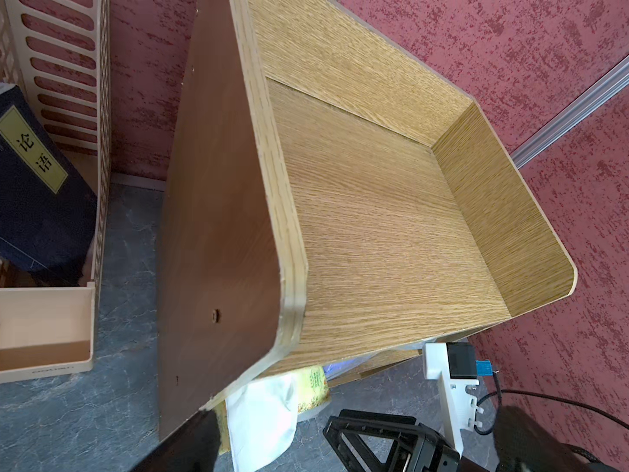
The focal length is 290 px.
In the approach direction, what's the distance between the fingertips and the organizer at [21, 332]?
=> Close to 19.3 centimeters.
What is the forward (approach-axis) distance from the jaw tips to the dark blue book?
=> The dark blue book: 23.3 centimeters.
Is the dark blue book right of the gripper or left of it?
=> Left, judging by the image.
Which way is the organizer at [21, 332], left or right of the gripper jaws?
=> Left, that's it.
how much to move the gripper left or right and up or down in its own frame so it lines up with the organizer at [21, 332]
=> It's 37.6 centimeters left and 13.0 centimeters down in the gripper's frame.
